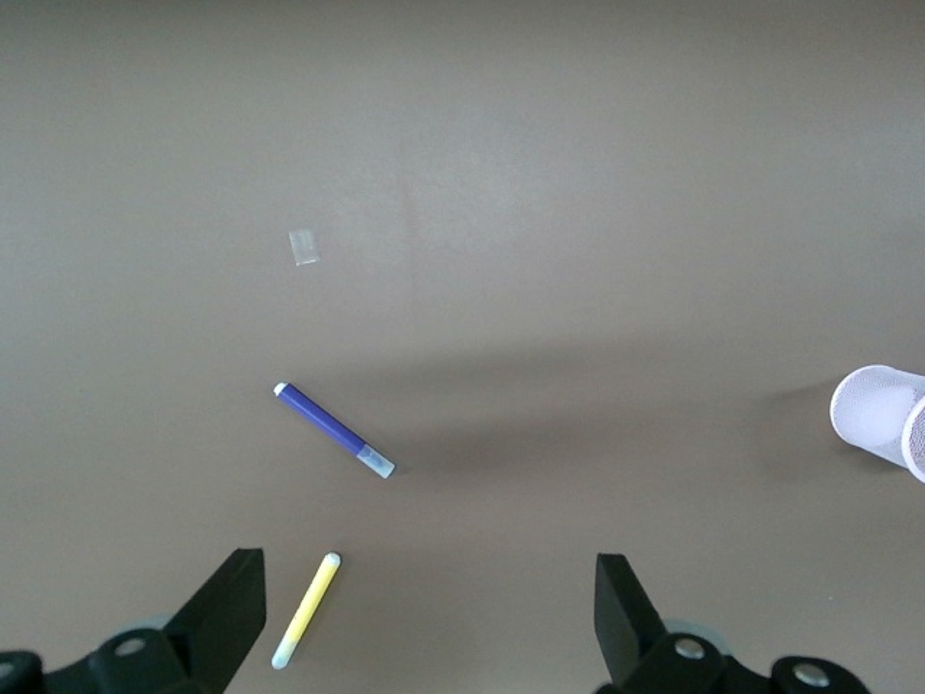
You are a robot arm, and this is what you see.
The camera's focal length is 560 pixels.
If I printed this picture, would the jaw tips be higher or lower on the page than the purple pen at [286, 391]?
lower

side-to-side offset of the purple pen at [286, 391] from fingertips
6.2 inches to the left

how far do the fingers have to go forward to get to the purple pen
13.9 inches

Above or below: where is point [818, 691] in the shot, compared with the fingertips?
below

